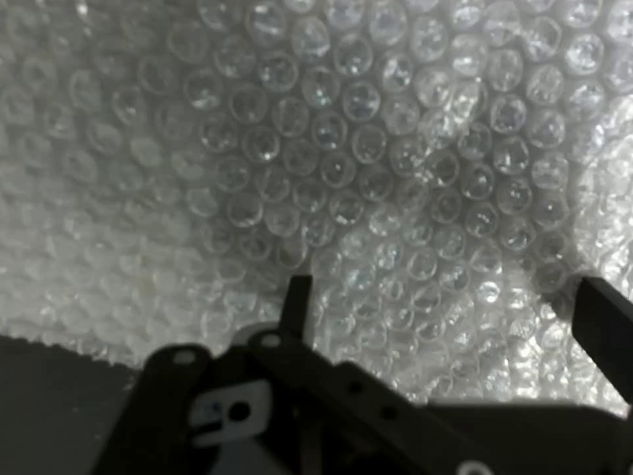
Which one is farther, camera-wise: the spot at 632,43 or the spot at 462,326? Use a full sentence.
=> Checking the spot at 632,43 against the spot at 462,326, the farther from the camera turns out to be the spot at 462,326.
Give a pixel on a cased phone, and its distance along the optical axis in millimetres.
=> The camera can't see the cased phone from here.
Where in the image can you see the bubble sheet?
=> 347,132
